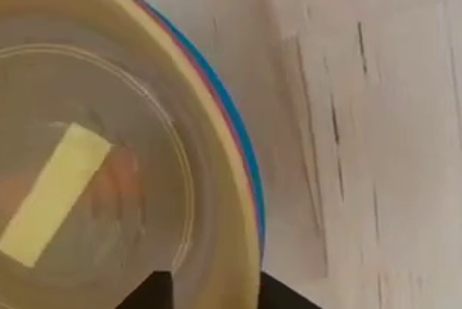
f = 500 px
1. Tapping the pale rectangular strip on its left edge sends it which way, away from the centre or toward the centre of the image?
Toward the centre
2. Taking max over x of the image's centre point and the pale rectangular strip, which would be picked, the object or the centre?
The centre
